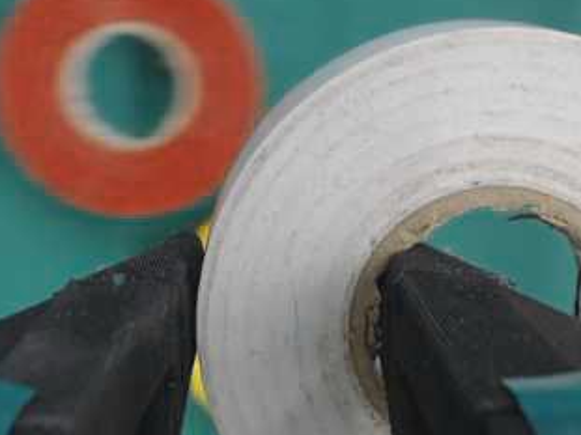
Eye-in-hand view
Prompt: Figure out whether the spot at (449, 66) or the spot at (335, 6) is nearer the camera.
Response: spot at (449, 66)

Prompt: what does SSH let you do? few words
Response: Log in securely to remote machines

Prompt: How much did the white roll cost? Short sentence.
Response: I can't tell its price from a photo.

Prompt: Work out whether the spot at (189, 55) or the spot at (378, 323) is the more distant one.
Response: spot at (189, 55)

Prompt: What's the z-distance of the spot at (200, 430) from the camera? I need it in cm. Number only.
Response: 37.5

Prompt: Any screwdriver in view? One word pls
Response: No

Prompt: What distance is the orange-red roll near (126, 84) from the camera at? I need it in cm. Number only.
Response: 36.0

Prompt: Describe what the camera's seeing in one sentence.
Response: Two dark gripper fingers are on either side of the wall of a white tape-like roll, with a blurry orange-red roll behind it on a teal surface.

